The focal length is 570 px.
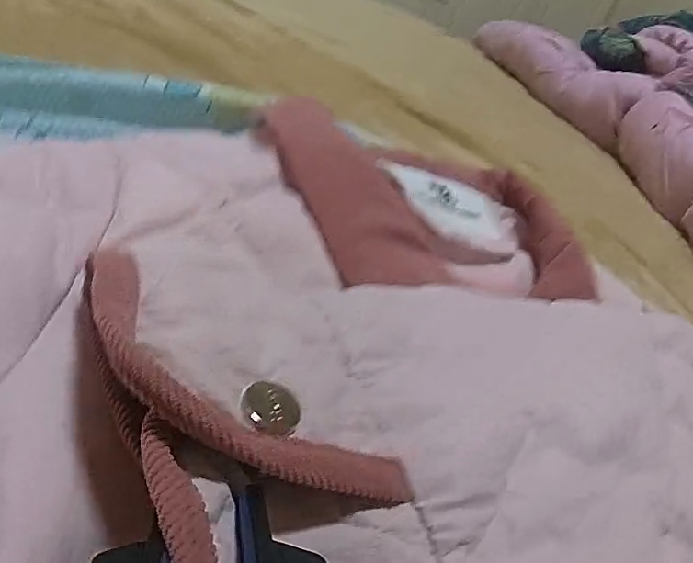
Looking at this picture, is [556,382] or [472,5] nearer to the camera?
[556,382]

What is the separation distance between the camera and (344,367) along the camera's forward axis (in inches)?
6.62

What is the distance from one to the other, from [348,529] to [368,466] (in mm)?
17

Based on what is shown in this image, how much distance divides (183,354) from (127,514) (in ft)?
0.139

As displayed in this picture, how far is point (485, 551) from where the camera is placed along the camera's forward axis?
0.436 ft

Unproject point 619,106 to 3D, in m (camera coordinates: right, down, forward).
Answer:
(0.660, -0.421, 1.182)

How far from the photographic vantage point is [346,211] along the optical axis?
25.6 centimetres

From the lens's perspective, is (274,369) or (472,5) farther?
(472,5)

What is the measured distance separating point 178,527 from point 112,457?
4.0 cm

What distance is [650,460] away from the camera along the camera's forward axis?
0.660ft

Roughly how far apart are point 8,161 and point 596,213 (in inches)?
25.58

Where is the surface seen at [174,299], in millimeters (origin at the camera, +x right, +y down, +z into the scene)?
(-49, 5, 158)

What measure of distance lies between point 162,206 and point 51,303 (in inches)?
2.79

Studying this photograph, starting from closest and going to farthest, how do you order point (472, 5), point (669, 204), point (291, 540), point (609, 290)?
point (291, 540), point (609, 290), point (669, 204), point (472, 5)

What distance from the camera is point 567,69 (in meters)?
1.289

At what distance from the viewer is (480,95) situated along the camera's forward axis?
906 millimetres

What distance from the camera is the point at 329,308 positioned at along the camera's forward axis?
19.8 centimetres

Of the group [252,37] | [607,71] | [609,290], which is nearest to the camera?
[609,290]

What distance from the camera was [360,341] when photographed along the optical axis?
0.184 metres

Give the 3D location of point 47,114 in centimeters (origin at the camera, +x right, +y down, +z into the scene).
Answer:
(-15.8, -9.9, 27.3)

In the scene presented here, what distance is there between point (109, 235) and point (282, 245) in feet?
0.237

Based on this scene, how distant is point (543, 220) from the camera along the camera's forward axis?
376mm

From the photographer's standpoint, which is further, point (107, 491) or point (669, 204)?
point (669, 204)
